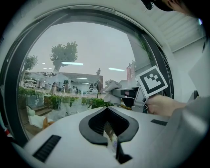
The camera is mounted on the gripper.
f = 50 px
whats closer to the camera pixel (106, 96) or pixel (124, 94) Answer: pixel (124, 94)
Could you estimate how far pixel (106, 97) is from the camera, in mm? Leave out the unit. Answer: 204
What's the depth of the cloth at (111, 88) in this frame, in mm? Leave out the unit. Answer: 199
Looking at this photo, what's the depth of pixel (107, 92), in mm? Leave out the unit. Answer: 202
